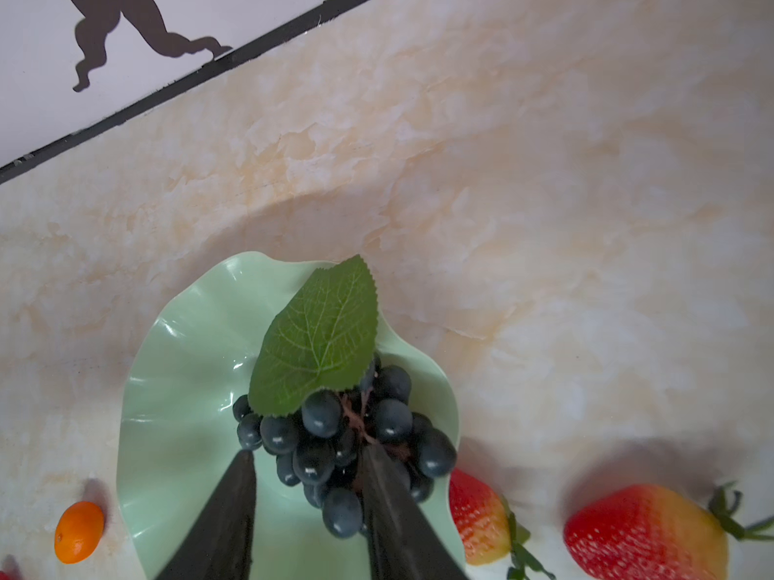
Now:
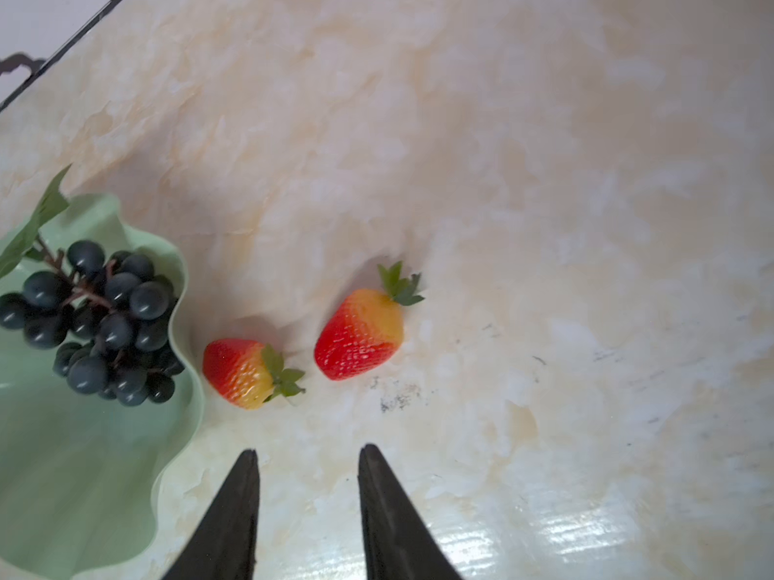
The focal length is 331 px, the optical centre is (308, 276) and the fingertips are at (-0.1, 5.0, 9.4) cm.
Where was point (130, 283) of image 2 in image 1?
[403, 416]
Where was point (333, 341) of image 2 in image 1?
[616, 538]
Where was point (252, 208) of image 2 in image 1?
[490, 312]
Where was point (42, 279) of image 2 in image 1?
[328, 408]
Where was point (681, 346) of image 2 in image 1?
out of view
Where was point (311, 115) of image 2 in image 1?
[599, 228]
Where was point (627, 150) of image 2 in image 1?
out of view
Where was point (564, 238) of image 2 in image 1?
out of view
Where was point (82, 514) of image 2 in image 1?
out of view
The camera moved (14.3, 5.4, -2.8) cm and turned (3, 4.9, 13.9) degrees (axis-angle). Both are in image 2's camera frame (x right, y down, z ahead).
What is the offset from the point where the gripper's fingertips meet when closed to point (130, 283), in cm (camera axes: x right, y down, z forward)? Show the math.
In image 1: (403, 416)
Lens distortion: small
Without the rotation = (403, 416) rotated by (-3, -4.9, -13.9) degrees = (408, 409)
Shift in x = 408 − 130 = 278 px
Pixels from centre = 408 − 308 = 100 px
Depth = (focal length × move right − pixels from centre × move ahead) ÷ shift = (331 × 14.3 − 100 × (-2.8)) ÷ 278 = (4733.3 − (-280)) ÷ 278 = 5013.3 ÷ 278 = 18.0 cm
Right of the camera = (x − centre x) × depth ÷ focal length = (130 − 308) × 18.0 ÷ 331 = -9.7 cm
Down from the camera = (y − centre y) × depth ÷ focal length = (283 − 276) × 18.0 ÷ 331 = 0.4 cm
From the fingertips = (right, down, depth) − fingertips = (-9.7, 0.4, 18.0) − (-0.1, 5.0, 9.4) = (-9.6, -4.6, 8.6) cm
Between the fingers? no
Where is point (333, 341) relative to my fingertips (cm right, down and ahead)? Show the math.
In image 1: (616, 538)
Lens distortion: small
Without the rotation = (616, 538) rotated by (-3, -4.9, -13.9) degrees = (628, 468)
Shift in x = 628 − 333 = 295 px
Pixels from centre = 628 − 308 = 320 px
Depth = (focal length × move right − pixels from centre × move ahead) ÷ shift = (331 × 14.3 − 320 × (-2.8)) ÷ 295 = (4733.3 − (-896)) ÷ 295 = 5629.3 ÷ 295 = 19.1 cm
Right of the camera ≈ 1.5 cm
Down from the camera ≈ 3.5 cm
From the fingertips = (right, down, depth) − fingertips = (1.5, 3.5, 19.1) − (-0.1, 5.0, 9.4) = (1.6, -1.5, 9.7) cm
Between the fingers? no
